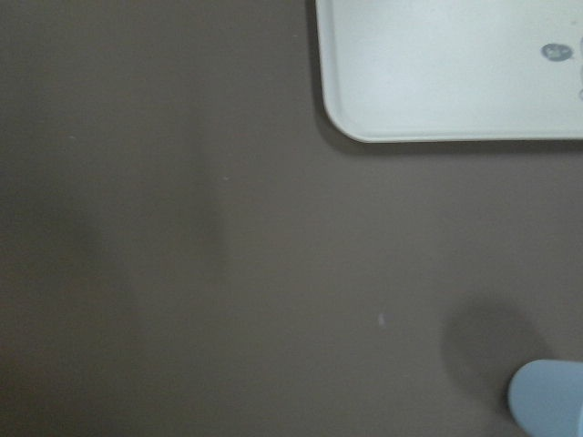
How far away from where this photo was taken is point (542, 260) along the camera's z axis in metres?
0.32

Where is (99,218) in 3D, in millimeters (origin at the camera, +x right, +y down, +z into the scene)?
(-132, -1, 292)

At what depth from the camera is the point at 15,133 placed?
294 millimetres

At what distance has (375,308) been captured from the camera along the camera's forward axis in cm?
30.1

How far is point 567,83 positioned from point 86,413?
17.04 inches

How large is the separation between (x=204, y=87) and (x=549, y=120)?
270mm

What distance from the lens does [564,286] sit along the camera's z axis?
31.5 centimetres

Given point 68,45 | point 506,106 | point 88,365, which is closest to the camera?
point 88,365

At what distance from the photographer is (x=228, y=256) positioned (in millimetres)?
297

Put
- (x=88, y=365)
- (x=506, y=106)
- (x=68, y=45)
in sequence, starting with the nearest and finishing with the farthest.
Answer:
(x=88, y=365), (x=68, y=45), (x=506, y=106)

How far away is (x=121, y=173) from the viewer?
29.7cm

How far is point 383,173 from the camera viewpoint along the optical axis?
1.031 ft

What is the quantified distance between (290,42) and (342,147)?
0.09 m

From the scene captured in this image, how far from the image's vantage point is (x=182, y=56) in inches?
12.31

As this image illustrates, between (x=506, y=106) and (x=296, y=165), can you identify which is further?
(x=506, y=106)

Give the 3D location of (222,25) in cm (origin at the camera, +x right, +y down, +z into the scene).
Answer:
(-5.2, -14.8, 31.9)

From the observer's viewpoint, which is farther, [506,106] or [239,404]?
[506,106]

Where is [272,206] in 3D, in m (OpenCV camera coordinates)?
(-0.014, -0.011, 0.304)

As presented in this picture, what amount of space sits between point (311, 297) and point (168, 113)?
0.17m

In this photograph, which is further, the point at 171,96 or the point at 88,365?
the point at 171,96

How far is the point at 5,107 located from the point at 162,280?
0.16 metres

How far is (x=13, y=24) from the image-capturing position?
11.97 inches

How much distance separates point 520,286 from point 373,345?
120 millimetres
